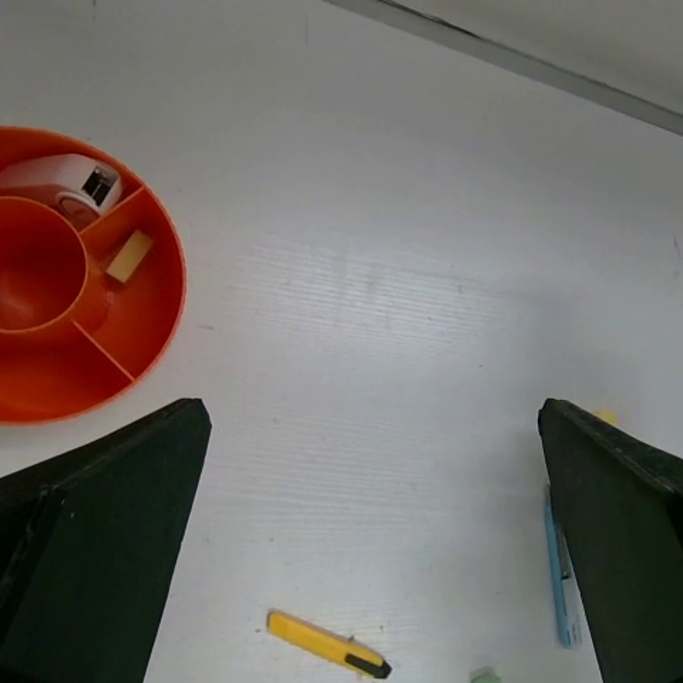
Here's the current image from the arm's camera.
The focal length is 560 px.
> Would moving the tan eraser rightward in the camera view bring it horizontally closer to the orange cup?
No
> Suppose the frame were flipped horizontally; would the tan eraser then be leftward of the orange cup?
Yes
